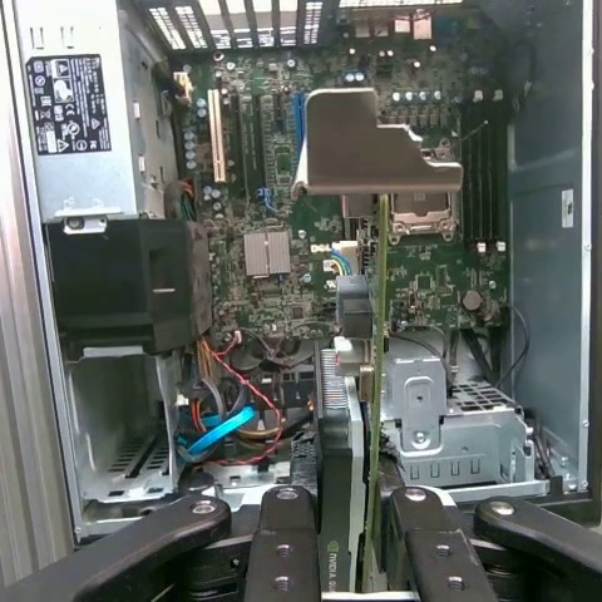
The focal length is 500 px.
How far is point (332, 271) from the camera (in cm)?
50.5
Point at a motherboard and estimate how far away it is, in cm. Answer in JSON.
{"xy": [282, 250], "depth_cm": 49.5}
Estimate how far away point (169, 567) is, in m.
0.09
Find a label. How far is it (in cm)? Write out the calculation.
Position in the image: (64, 84)
Edges: (63, 57), (73, 152)
Size in the image = sqrt((73 - 63)^2 + (152 - 57)^2) = 96 px
Real size ≈ 6.3 cm
Distance = focal length * real size / size in the image = 500 * 6.3 / 96 = 32.8 cm
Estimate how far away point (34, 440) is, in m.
0.53
